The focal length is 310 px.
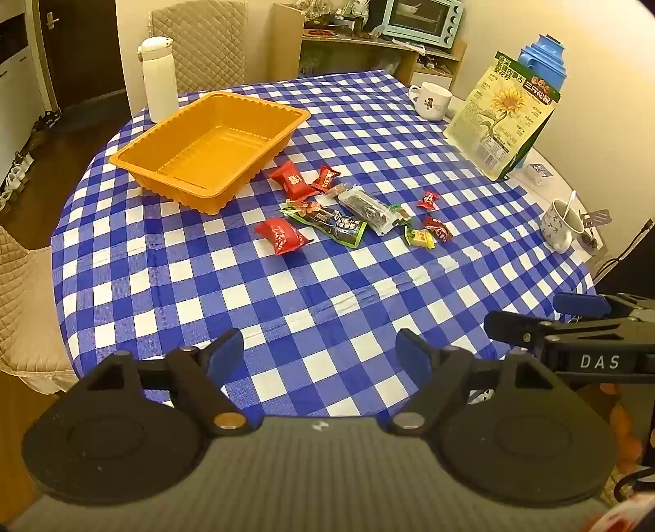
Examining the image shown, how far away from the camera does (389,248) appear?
40.5cm

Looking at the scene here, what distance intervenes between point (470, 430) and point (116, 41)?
3.158 meters

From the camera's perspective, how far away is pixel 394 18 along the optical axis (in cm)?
104.2

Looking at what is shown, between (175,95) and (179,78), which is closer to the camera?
(175,95)

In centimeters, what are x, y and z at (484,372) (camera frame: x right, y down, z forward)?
(5.2, 3.6, 8.1)

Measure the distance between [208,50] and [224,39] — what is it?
3.25 inches

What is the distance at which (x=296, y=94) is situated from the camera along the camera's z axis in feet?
2.199

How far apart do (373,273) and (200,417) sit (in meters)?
0.326

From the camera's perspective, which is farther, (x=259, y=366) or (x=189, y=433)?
(x=259, y=366)

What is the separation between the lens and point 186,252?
1.167ft

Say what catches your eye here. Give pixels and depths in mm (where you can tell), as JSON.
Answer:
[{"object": "empty orange plastic tray", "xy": [213, 143], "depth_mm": 502}, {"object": "white mug", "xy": [430, 100], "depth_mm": 643}, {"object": "clear packet", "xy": [366, 208]}, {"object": "yellow candy", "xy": [419, 238], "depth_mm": 409}, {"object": "white bottle", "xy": [157, 80], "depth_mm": 461}, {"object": "sunflower-seed bag", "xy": [501, 118], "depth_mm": 514}]

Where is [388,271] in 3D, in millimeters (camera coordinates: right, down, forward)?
(86, 15, 378)

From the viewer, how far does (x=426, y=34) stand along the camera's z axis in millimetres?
1146

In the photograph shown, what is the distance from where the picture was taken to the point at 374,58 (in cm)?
138.3

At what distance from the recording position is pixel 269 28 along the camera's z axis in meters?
1.169

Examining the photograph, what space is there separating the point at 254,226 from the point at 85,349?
26.7cm

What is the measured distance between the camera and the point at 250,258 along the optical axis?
0.364 metres

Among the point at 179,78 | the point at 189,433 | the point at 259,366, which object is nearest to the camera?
the point at 189,433
